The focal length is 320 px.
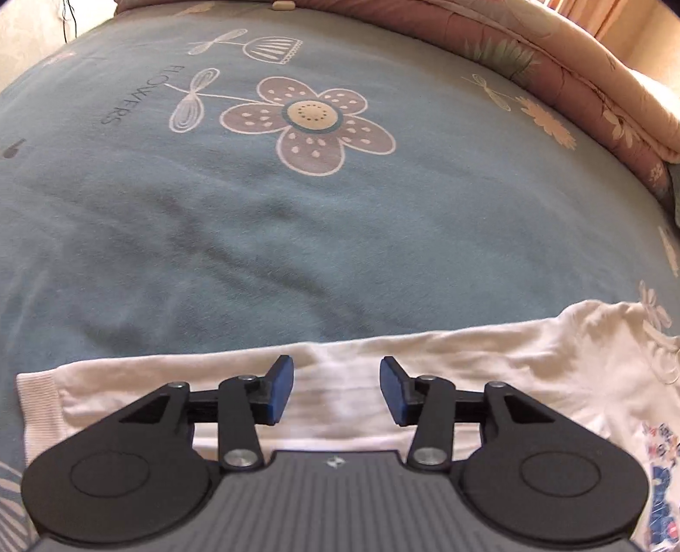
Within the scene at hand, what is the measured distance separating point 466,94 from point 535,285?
33.5cm

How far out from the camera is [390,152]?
29.4 centimetres

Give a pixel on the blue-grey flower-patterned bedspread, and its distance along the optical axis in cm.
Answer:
(295, 212), 23.5 cm

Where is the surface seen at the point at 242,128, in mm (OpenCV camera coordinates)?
(-92, -140, 272)

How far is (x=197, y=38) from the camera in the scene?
371 millimetres

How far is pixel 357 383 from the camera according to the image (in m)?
0.183

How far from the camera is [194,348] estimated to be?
17.4 centimetres

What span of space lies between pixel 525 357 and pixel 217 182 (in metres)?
0.277

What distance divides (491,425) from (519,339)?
17.6 cm

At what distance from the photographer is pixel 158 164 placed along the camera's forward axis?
0.766 feet

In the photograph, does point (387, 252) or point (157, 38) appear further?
point (157, 38)

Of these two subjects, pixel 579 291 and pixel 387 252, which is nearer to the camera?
pixel 387 252

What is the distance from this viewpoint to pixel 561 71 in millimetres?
475

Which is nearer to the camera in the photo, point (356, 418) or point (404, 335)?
point (356, 418)

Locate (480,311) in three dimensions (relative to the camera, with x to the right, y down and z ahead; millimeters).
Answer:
(107, 26, 227)

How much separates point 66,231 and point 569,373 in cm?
43.8

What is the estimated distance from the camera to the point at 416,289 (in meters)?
0.224

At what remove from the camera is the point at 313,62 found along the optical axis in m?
0.365
